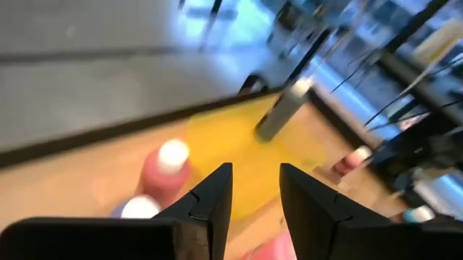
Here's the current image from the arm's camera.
If the gripper slid straight sideways into the red-pink bottle at (166, 170), which side of the red-pink bottle at (166, 170), as the camera sees it, would not take the hit, right or left?
Left.

If the red-pink bottle at (166, 170) switched sides relative to the gripper, would it end up on the camera's right?
Yes.

